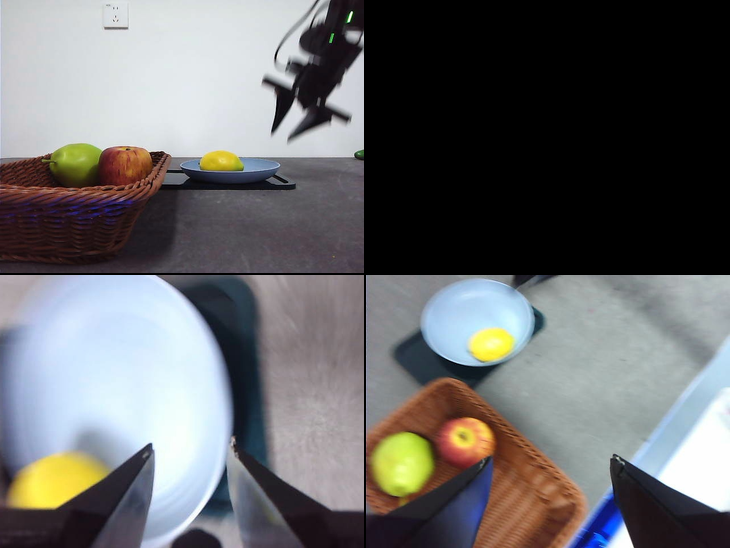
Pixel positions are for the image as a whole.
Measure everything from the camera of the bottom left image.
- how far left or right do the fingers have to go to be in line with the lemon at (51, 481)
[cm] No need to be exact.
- 9 cm to the left
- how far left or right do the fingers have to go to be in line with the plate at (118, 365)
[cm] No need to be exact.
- 6 cm to the left
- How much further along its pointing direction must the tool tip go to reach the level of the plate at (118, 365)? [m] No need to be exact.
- 0.12 m
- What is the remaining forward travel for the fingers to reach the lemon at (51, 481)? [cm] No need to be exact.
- 6 cm
